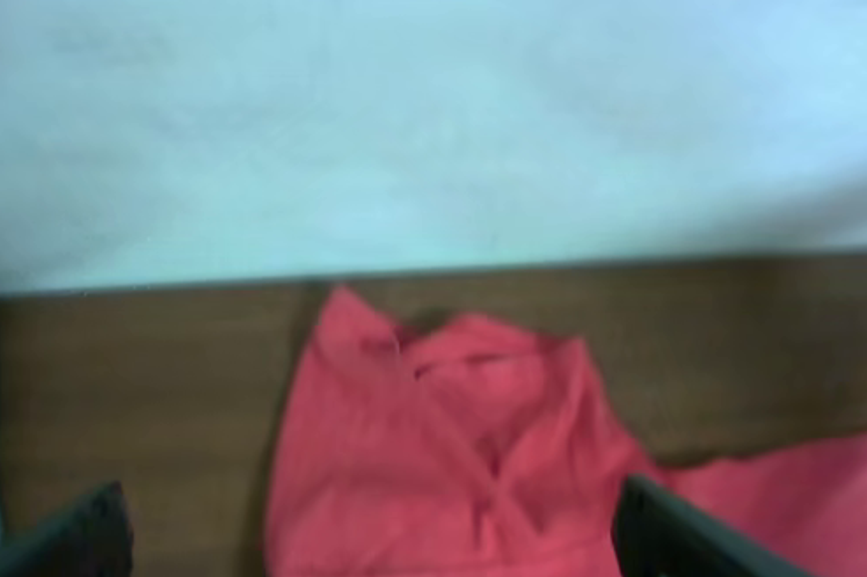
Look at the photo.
By how much, and which way, is the red fabric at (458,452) off to the side of the gripper?
A) right by 5 cm B) left by 5 cm
A
Quick check: fingertips to the red fabric, along the approach axis, how far?
A) 19 cm B) 30 cm
A
